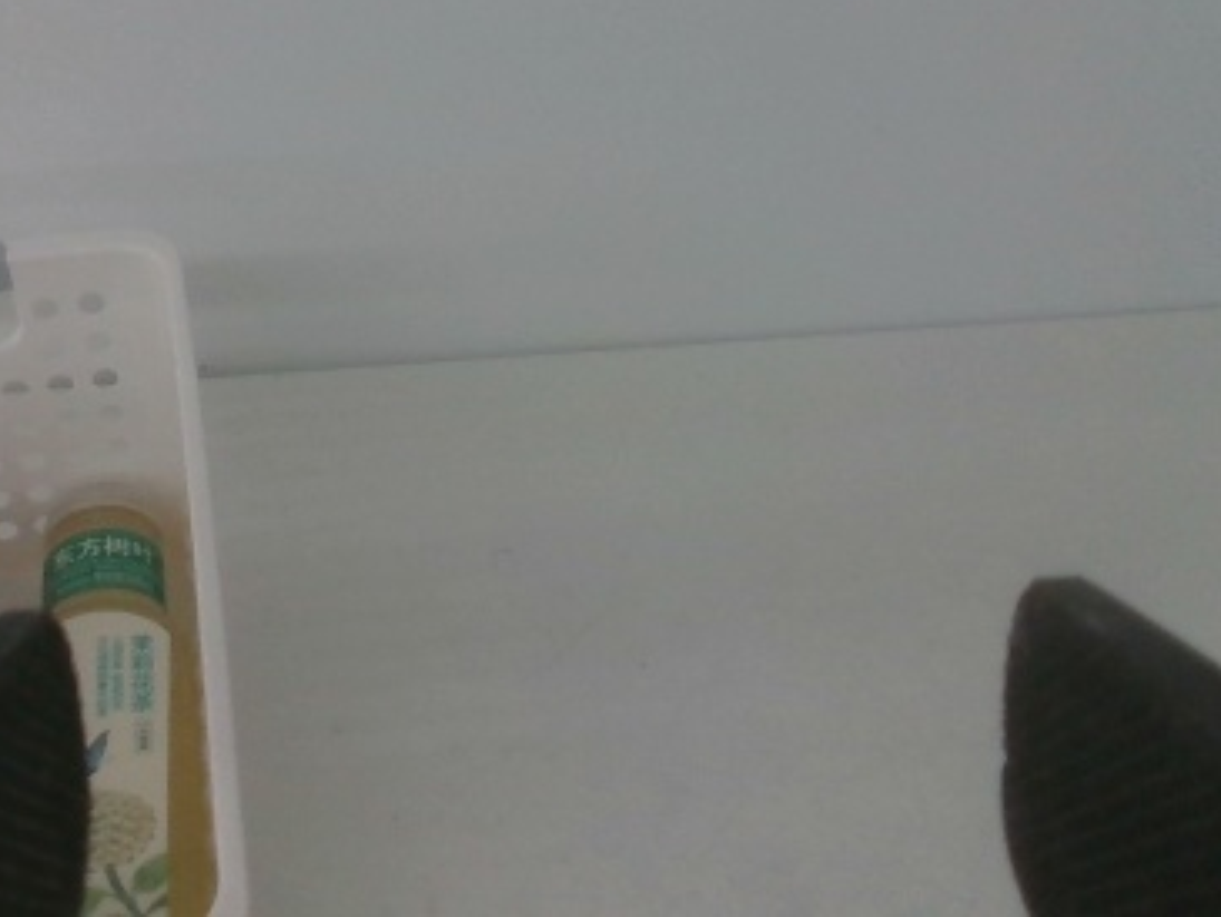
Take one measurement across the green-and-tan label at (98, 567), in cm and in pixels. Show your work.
Real size ≈ 4.0 cm
Endpoints: (45, 567), (162, 567)
Size in pixels = 162 - 45 = 117 px
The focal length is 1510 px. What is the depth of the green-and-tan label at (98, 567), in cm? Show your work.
Distance = focal length * real size / size in pixels = 1510 * 4.0 / 117 = 51.6 cm
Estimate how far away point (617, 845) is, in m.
0.50
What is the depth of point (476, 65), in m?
0.59
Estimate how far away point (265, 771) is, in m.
0.52
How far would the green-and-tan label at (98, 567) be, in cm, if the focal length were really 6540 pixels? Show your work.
Distance = focal length * real size / size in pixels = 6540 * 4.0 / 117 = 223.6 cm
